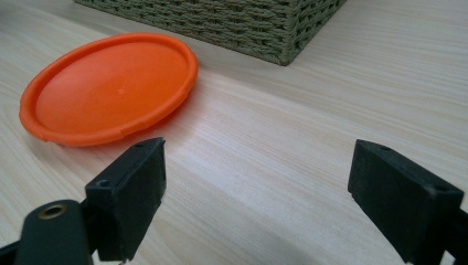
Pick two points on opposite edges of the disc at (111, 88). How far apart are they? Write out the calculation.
True size ≈ 14.6 cm
Edge pixels: (23, 124), (195, 55)
Size in the image = sqrt((195 - 23)^2 + (124 - 55)^2) = 185 px
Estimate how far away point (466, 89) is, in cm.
20.0
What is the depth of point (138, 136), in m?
0.192
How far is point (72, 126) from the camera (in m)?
0.192
